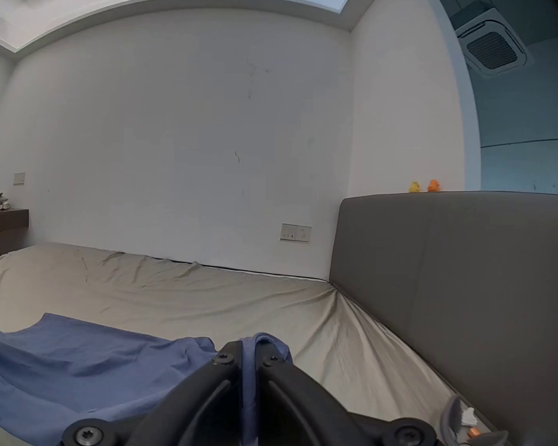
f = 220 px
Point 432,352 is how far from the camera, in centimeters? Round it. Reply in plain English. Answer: The camera is separated from point 432,352 by 46 centimeters.
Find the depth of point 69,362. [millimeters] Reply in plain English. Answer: Seen from the camera, point 69,362 lies at a depth of 250 millimeters.
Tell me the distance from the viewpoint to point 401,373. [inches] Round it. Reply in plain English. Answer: From the lens, point 401,373 is about 17 inches away.
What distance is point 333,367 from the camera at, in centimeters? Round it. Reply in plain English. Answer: The estimated depth of point 333,367 from the camera is 47 centimeters.
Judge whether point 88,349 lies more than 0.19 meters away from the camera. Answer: yep
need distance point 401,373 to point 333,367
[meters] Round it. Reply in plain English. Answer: The actual distance between point 401,373 and point 333,367 is close to 0.19 meters.
